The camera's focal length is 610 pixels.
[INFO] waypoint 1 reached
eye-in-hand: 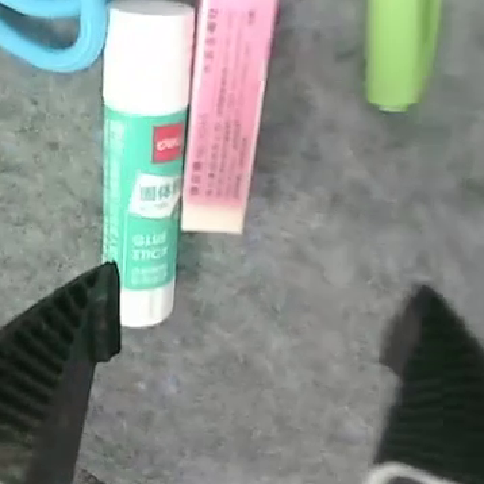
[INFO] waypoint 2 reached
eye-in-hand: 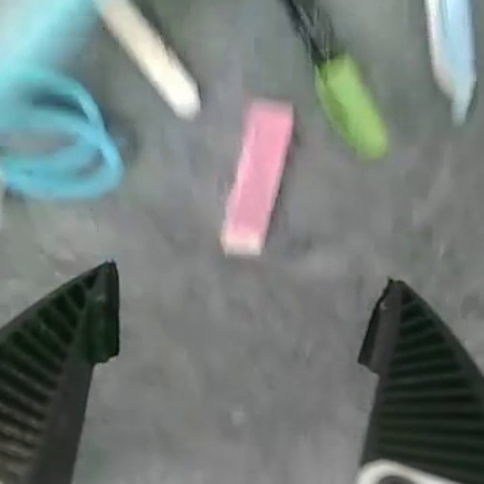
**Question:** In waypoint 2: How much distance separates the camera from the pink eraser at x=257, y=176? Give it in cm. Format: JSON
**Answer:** {"estimate_cm": 23.8}

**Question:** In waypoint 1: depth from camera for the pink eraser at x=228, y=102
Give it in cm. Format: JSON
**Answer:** {"estimate_cm": 13.9}

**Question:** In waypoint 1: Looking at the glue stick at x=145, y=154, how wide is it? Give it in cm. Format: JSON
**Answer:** {"estimate_cm": 1.9}

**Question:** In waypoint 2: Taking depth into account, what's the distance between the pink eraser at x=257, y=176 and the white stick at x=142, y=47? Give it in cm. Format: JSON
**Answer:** {"estimate_cm": 6.6}

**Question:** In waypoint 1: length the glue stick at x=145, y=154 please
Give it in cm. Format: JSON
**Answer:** {"estimate_cm": 8.3}

